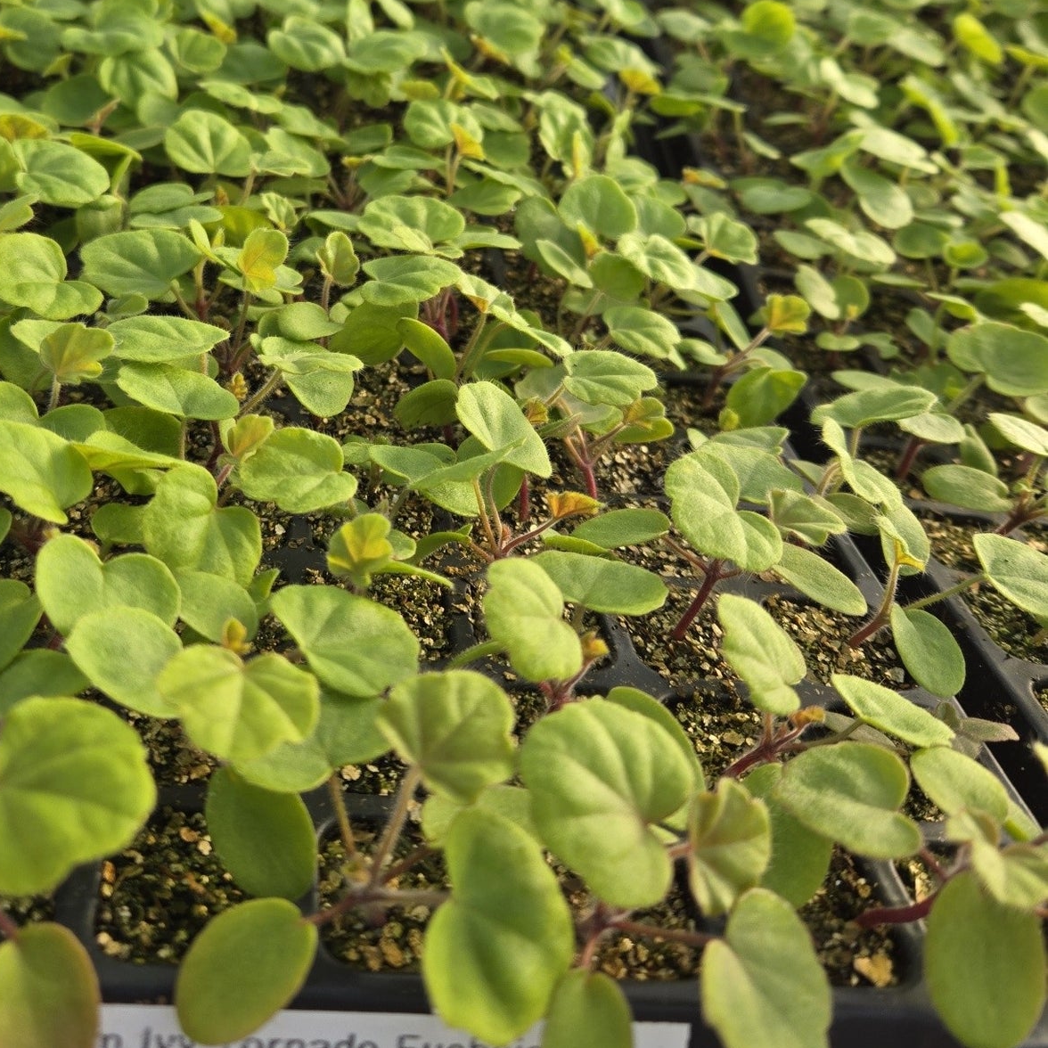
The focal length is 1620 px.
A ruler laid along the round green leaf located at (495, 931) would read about 2.4 cm.
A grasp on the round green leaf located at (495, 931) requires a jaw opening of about 1.5 cm.
